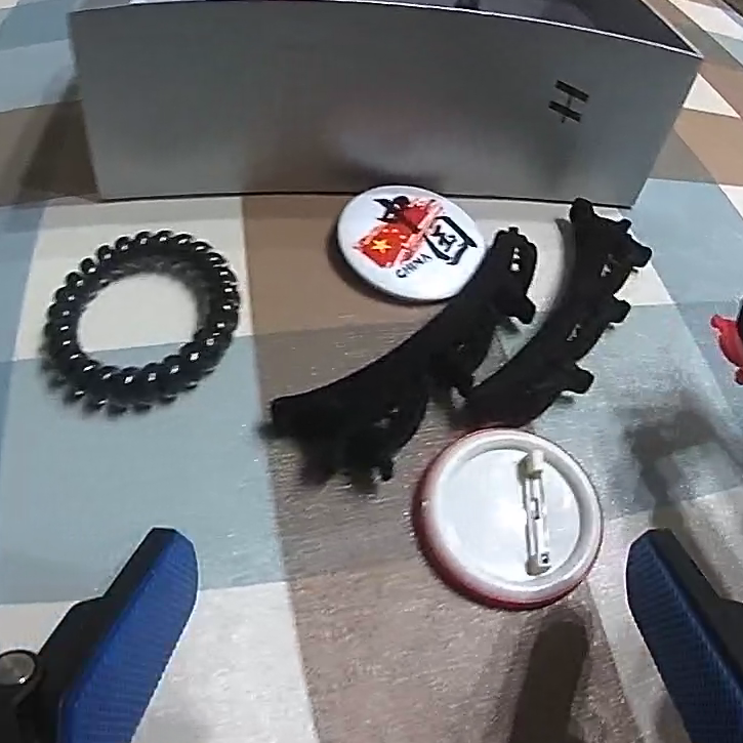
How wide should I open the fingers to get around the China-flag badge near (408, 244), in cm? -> 4.1cm
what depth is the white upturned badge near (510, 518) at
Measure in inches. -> 5.3in
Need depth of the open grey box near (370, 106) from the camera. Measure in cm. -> 16.4cm
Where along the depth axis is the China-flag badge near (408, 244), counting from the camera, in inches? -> 6.7in
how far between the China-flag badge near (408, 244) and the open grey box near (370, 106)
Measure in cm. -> 4.1cm
